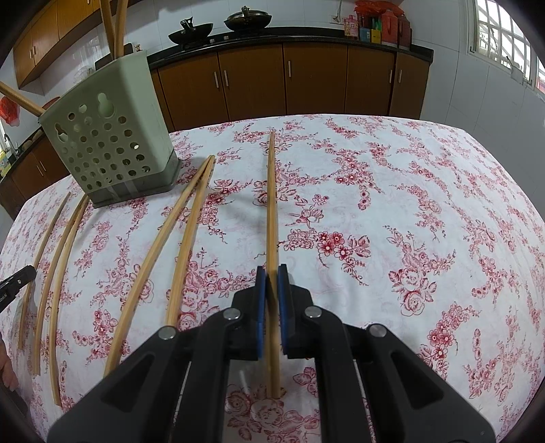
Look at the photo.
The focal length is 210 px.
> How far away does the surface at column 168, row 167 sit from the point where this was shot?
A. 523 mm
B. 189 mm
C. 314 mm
B.
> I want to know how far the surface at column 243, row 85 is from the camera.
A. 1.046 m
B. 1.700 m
A.
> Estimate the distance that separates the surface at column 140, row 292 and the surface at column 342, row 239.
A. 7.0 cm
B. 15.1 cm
B.
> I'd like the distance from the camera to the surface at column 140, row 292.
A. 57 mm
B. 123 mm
B.
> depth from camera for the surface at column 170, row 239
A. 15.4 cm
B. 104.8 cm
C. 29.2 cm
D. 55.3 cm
A.
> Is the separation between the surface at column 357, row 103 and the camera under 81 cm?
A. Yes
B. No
B.
